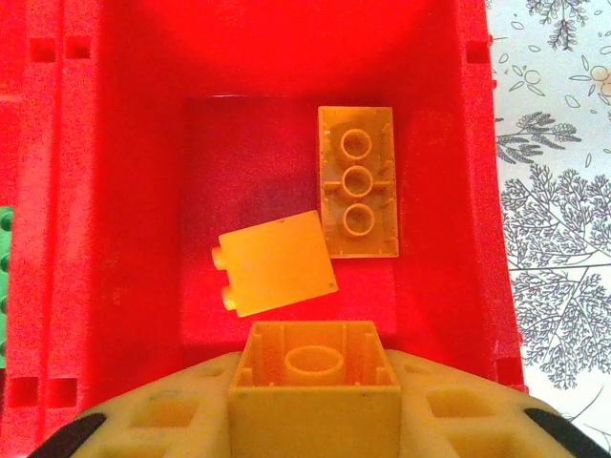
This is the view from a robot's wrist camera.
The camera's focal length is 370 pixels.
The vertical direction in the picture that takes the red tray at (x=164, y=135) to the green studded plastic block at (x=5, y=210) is down.
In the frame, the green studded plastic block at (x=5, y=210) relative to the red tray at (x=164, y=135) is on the left.
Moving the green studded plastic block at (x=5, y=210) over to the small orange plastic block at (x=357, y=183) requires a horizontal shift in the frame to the right.
